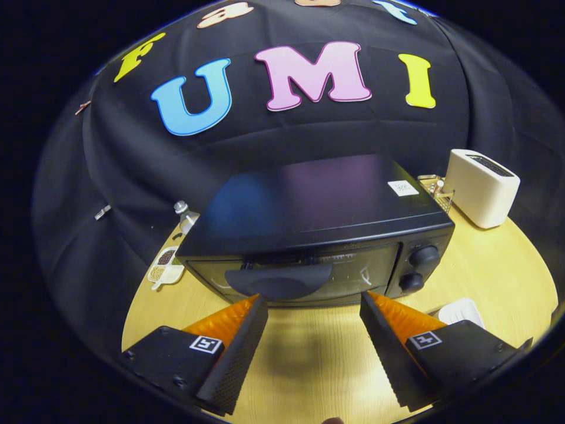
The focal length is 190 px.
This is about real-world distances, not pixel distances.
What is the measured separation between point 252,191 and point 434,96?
0.843 metres

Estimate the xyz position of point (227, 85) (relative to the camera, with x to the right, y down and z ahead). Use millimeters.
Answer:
(-216, -509, 515)

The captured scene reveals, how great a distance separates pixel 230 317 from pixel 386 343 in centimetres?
9.5

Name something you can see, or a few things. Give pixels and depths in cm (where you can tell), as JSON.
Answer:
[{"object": "wire rack", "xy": [438, 192]}, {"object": "toaster oven", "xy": [316, 235]}, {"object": "worktop", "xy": [311, 353], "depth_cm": 20.0}, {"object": "small white dish", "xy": [461, 311]}, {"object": "clear bottle", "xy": [185, 217]}, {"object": "white toaster", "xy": [482, 187]}]

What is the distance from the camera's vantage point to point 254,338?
9.7cm

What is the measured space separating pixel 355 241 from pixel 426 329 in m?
0.094

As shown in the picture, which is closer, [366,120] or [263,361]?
[263,361]

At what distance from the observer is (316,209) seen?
191 mm

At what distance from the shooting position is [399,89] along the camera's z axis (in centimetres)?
47.3

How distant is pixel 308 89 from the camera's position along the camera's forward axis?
1.718ft

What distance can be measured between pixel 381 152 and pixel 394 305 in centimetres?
69.7

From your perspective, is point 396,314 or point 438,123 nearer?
point 396,314

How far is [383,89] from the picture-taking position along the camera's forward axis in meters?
0.488

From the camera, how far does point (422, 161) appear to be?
2.068 feet

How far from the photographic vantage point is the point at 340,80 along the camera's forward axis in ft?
1.611

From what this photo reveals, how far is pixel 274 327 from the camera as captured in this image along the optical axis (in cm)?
25.4

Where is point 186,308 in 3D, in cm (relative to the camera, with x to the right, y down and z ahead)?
(-21.8, 23.2, 33.0)

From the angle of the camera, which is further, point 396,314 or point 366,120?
point 366,120
